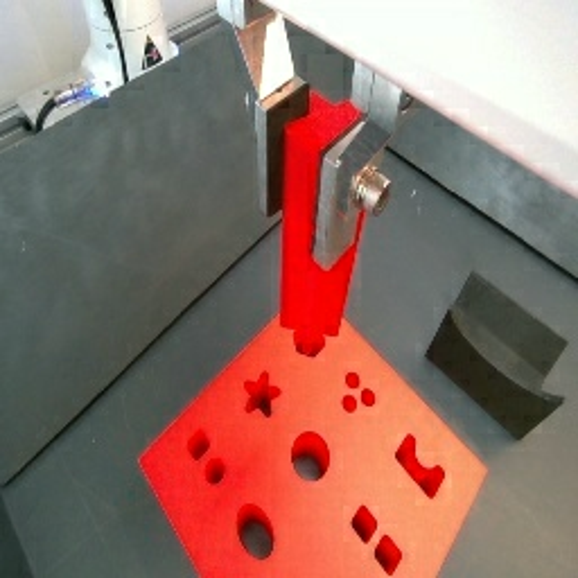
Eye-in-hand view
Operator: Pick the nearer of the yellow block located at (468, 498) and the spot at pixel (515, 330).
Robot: no yellow block in this image
Operator: Point to a red block, then give the depth in millimeters.
Robot: (314, 463), 355 millimeters
Operator: I need to know: is the spot at pixel (292, 549) over 600 millimeters from the camera? (Y/N)
Robot: N
Operator: If you measured straight from the spot at pixel (314, 276) to the spot at pixel (443, 184) with a ruler, what would you get (millimeters)?
Robot: 498
